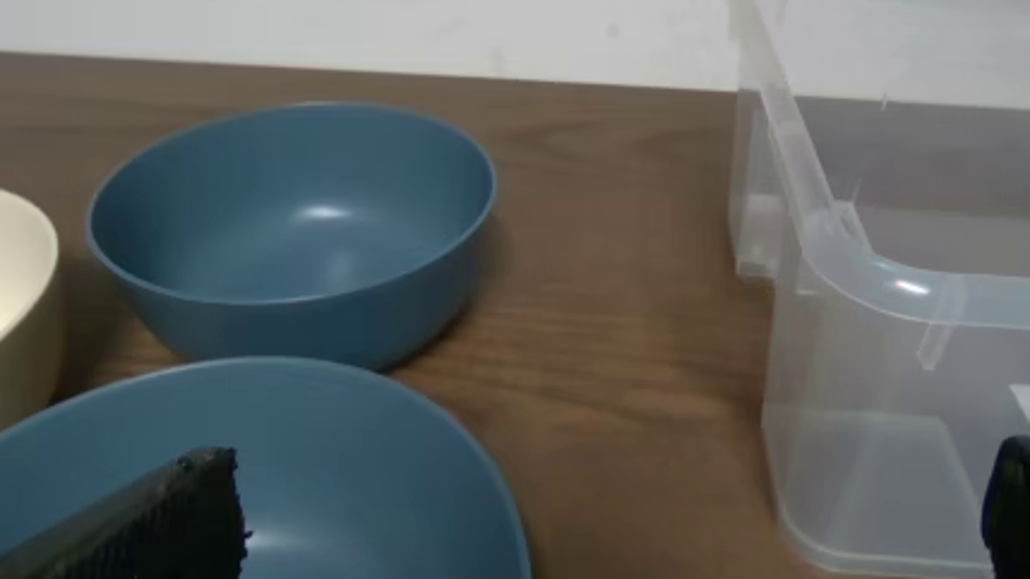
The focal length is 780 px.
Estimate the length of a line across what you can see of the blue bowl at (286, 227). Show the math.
Actual size ≈ 15.4 cm
Edges: (90, 224), (476, 240)
Size in the image = √((476 - 90)² + (240 - 224)²) = 386 px
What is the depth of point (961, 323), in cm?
18.6
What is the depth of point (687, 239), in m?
0.434
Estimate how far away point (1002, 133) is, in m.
0.444
